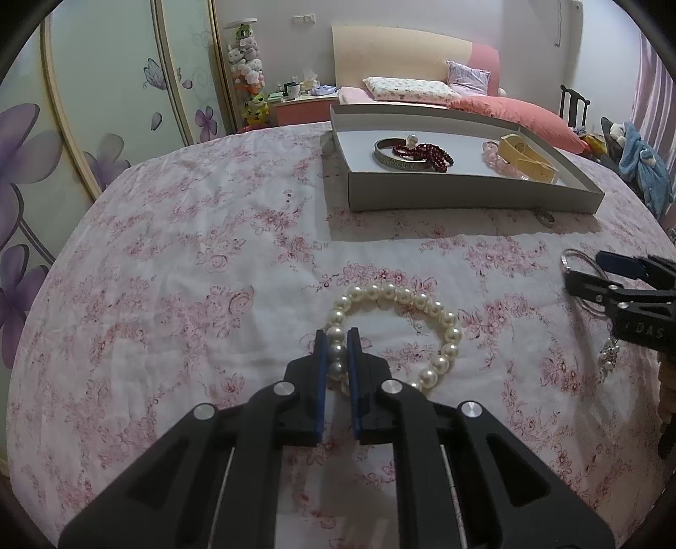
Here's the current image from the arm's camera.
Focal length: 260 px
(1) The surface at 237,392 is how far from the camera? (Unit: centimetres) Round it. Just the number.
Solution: 11
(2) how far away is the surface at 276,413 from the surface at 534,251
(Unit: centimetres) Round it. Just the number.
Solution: 21
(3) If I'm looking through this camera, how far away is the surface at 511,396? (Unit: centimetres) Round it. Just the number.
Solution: 10
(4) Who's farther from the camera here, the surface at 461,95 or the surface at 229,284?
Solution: surface at 461,95
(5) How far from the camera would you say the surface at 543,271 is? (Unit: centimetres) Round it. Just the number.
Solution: 15
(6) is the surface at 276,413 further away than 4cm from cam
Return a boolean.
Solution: true
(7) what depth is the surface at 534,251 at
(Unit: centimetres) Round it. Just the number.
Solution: 16
